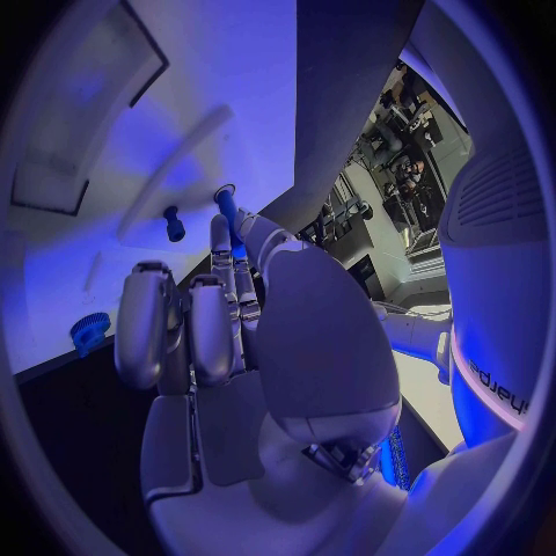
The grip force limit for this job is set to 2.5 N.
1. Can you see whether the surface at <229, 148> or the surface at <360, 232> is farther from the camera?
The surface at <360, 232>.
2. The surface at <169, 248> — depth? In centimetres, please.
14.4 cm.
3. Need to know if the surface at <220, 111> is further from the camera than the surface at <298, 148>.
No.
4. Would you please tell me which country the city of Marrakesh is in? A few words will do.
It is in Morocco.
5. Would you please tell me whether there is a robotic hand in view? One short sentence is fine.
Yes, a robotic hand is in view.
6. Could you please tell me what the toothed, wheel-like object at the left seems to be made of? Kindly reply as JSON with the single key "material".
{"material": "plastic"}
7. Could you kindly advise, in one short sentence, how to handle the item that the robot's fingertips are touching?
Hold it gently but firmly between the fingertips and keep it in line with its hole while moving it.
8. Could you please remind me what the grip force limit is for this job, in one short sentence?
The grip force limit for this job is 2.5 N.
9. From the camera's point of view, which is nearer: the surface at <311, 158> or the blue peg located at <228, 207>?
The blue peg located at <228, 207>.
